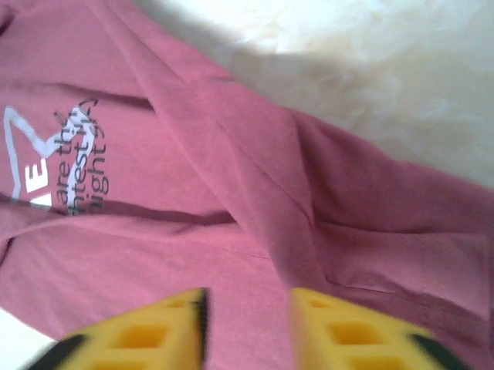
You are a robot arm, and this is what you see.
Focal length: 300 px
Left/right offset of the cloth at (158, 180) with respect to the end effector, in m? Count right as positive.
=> -0.057
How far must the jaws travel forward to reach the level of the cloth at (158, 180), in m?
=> 0.110
